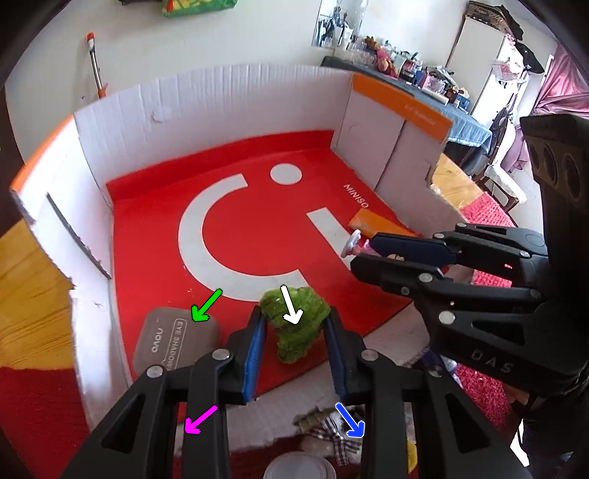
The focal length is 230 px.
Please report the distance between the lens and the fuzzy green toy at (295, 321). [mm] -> The camera is 102mm from the fuzzy green toy at (295, 321).
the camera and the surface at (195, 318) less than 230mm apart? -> yes
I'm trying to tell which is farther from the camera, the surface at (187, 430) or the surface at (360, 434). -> the surface at (360, 434)
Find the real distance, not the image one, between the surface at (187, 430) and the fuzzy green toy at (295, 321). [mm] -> It comes to 68mm.
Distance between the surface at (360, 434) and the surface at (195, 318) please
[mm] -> That's roughly 116mm.
